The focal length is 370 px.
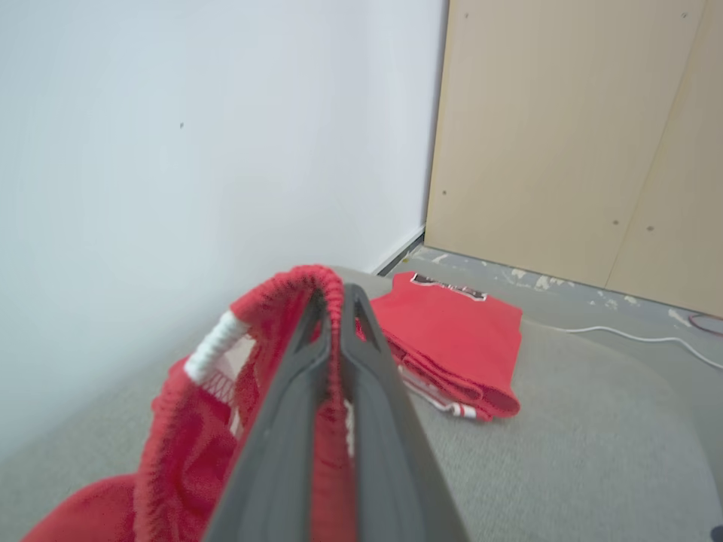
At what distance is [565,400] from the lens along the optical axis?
1.087 ft

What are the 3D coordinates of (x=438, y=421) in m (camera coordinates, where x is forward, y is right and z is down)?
(0.290, 0.062, 0.120)

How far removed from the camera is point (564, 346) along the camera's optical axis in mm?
401

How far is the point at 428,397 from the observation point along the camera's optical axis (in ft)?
1.009

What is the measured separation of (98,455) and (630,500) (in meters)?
0.381

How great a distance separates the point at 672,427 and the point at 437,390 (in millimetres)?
215

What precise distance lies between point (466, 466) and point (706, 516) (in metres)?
0.177

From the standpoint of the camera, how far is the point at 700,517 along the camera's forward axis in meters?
0.255

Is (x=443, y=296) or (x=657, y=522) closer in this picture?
(x=657, y=522)

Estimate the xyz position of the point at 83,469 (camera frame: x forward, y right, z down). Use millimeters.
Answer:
(220, -189, 135)

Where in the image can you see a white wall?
(74, 150)

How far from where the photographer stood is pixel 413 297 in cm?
37.7

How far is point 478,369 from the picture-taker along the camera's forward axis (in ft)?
1.023

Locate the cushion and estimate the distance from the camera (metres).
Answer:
(586, 437), 0.300 metres

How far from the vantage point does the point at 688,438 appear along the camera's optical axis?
12.45 inches

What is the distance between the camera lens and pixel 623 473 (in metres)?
0.277

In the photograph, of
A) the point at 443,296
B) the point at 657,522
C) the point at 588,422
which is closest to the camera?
the point at 657,522

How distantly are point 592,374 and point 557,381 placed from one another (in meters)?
0.045

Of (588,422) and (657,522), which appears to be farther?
(588,422)
